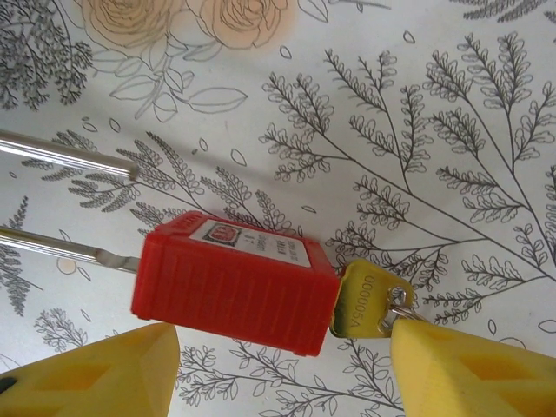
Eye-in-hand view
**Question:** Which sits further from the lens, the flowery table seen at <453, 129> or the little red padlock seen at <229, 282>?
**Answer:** Seen from the camera, of the little red padlock seen at <229, 282> and the flowery table seen at <453, 129> the further one is the flowery table.

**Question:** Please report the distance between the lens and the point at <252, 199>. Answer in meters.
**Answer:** From the lens, the point at <252, 199> is about 0.115 m away.

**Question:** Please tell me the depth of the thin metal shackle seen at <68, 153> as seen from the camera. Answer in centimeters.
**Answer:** The thin metal shackle seen at <68, 153> has a depth from the camera of 11.7 cm.

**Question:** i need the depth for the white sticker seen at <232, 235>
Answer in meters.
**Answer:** Measured from the camera, the white sticker seen at <232, 235> is 0.092 m away.

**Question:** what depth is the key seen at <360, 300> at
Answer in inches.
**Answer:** Relative to the camera, the key seen at <360, 300> sits at a depth of 4.2 in.

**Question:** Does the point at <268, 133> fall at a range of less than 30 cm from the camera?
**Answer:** yes

